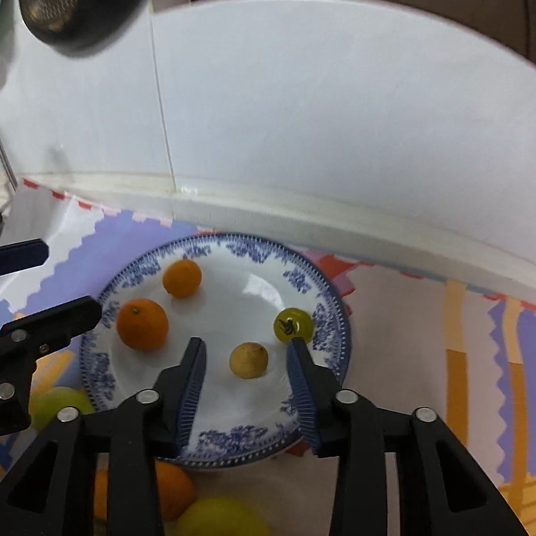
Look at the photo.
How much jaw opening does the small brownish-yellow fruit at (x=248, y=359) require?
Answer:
About 2.6 centimetres.
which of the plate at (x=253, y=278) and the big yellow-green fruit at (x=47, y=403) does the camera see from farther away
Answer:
The plate.
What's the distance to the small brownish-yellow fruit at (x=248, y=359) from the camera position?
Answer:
About 17.7 centimetres.
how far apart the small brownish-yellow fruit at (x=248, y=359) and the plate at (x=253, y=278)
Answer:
About 9.2 centimetres.
